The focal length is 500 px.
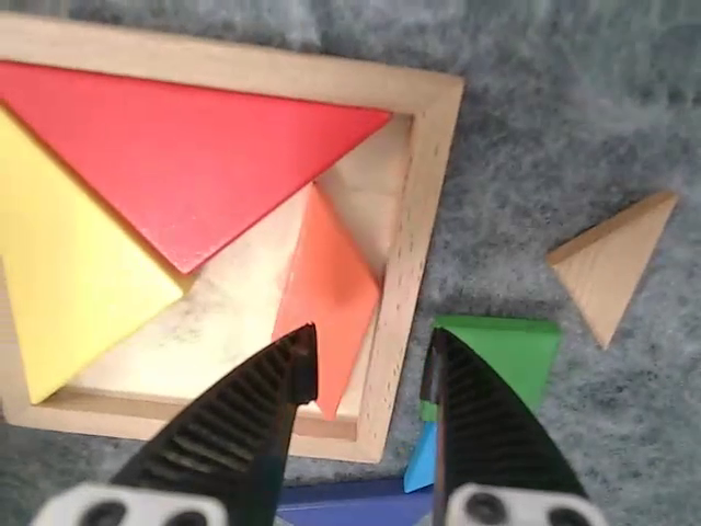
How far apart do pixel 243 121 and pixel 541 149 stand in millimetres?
76

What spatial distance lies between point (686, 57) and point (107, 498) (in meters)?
0.149

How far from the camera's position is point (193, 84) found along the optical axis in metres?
0.119

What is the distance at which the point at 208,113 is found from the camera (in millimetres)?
121

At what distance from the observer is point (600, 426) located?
0.554 ft

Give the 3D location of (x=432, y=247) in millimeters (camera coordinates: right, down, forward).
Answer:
(25, -3, 144)

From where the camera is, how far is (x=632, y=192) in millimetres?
133

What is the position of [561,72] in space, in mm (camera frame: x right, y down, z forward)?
(52, -45, 121)

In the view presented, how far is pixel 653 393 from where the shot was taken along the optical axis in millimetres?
162

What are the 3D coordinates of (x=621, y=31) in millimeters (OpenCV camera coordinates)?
(64, -53, 116)

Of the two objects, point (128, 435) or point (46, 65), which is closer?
point (46, 65)

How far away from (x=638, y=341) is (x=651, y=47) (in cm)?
8.5

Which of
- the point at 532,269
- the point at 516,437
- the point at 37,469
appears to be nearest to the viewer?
the point at 516,437

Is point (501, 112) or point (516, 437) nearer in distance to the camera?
point (516, 437)

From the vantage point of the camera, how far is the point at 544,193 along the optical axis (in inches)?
5.30

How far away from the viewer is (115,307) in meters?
0.145

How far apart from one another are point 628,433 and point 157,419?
15.8 centimetres

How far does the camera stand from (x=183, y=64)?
0.382 ft

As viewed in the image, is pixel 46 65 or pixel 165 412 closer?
pixel 46 65

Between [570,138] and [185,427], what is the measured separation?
11.2cm

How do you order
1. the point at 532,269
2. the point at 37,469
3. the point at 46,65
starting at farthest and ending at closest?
1. the point at 37,469
2. the point at 532,269
3. the point at 46,65

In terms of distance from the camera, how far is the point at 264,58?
0.115 meters
